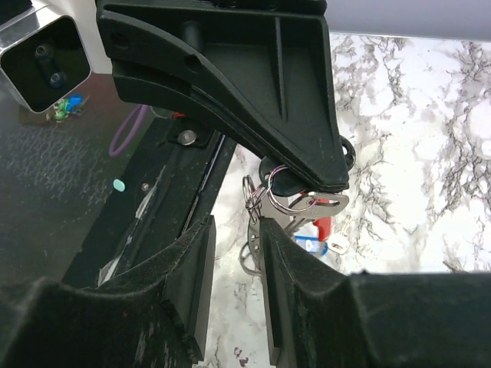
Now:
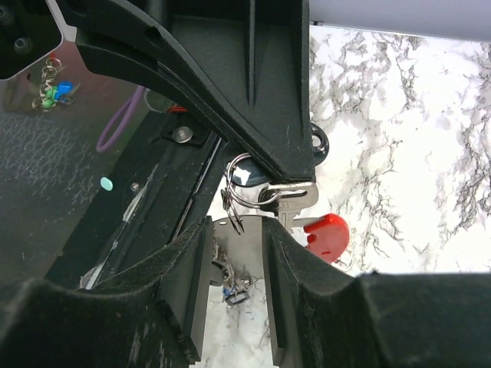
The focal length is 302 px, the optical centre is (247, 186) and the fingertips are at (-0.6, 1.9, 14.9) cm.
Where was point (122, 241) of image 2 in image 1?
[135, 236]
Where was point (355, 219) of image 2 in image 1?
[349, 207]
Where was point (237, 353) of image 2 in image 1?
[245, 330]
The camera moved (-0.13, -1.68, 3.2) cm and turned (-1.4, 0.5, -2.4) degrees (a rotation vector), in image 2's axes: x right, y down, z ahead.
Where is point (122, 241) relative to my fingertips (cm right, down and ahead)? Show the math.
Match in image 1: (135, 236)
Lens distortion: small
Without the rotation = (135, 236) rotated by (1.4, -0.5, 2.4) degrees = (131, 224)
Disparity in y = 224 - 241 = -17 px
Pixels from centre = 224 - 186 = 38 px
Depth = (focal length * move down - pixels from centre * move ahead) / disparity = (302 * (-1.68) - 38 * 3.2) / (-17) = (-507.36 - 121.6) / (-17) = -628.96 / (-17) = 37.0 cm
Right of the camera ~ -15.5 cm
Down from the camera ~ 6.8 cm
Offset = (right, down, depth) - fingertips = (-15.5, 6.8, 37.0) - (-0.6, 1.9, 14.9) = (-14.9, 4.9, 22.1) cm
Would closing now pinch that exact spot? no
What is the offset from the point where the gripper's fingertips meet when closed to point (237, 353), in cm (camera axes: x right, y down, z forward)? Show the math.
Match in image 1: (245, 330)
Lens distortion: small
Without the rotation = (245, 330) rotated by (1.4, -0.5, 2.4) degrees = (237, 321)
Disparity in y = 321 - 353 = -32 px
Pixels from centre = 321 - 186 = 135 px
Depth = (focal length * move down - pixels from centre * move ahead) / disparity = (302 * (-1.68) - 135 * 3.2) / (-32) = (-507.36 - 432) / (-32) = -939.36 / (-32) = 29.4 cm
Right of the camera ~ -1.0 cm
Down from the camera ~ 16.5 cm
Offset = (right, down, depth) - fingertips = (-1.0, 16.5, 29.4) - (-0.6, 1.9, 14.9) = (-0.4, 14.6, 14.5) cm
Would closing now pinch that exact spot? no
